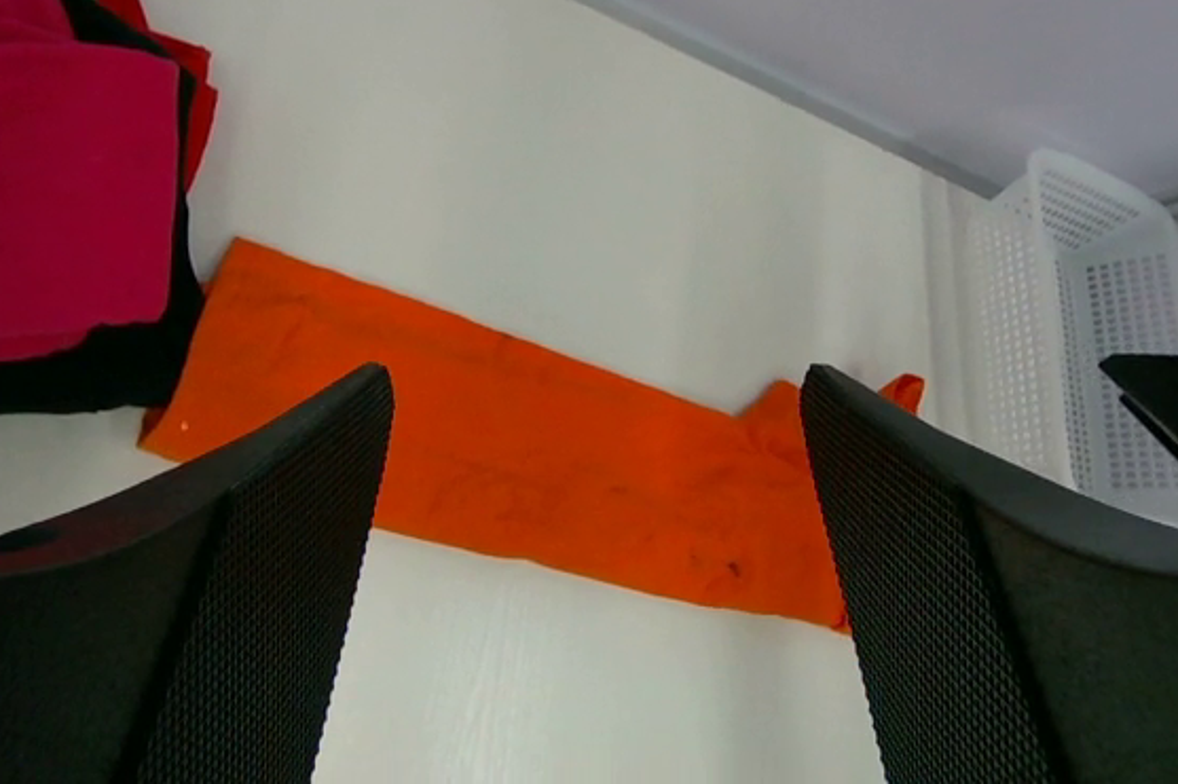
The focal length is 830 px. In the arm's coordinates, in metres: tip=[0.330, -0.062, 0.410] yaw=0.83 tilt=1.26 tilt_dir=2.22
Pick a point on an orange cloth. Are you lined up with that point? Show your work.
Orange cloth: at (542, 457)
Where the gripper would land, going straight down: (268, 512)
Error right in the image: about 0.168 m
Error up in the image: about 0.040 m
Image right, in the arm's axes = (cos(yaw), sin(yaw)) = (cos(0.83), sin(0.83)) = (0.675, 0.738)
Image up, in the arm's axes = (-sin(yaw), cos(yaw)) = (-0.738, 0.675)
Move = error right * image right + error up * image up = 0.168 * (0.675, 0.738) + 0.040 * (-0.738, 0.675) = (0.084, 0.151) m
Goal = tip + move = (0.330, -0.062) + (0.084, 0.151) = (0.414, 0.089) m
Length of the move = sqrt(0.084^2 + 0.151^2) = 0.173 m
Lined up (within 0.02 m)? 0.173 >= 0.02, so no
